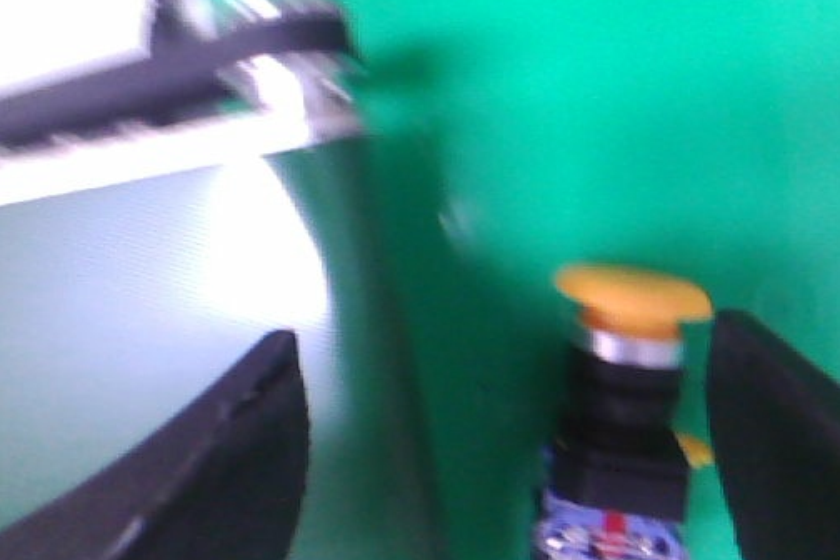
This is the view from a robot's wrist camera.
Would moving the gripper 7 centimeters in its pointing direction leave it still before the green tray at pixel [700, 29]? Answer yes or no. yes
Does pointing the jaws straight at the green tray require an upward or a downward shift in the gripper camera image? Answer in a sentence. Go up.
need to line the fingers up with the green tray, which way, left or right? Tell me briefly. My answer: right.
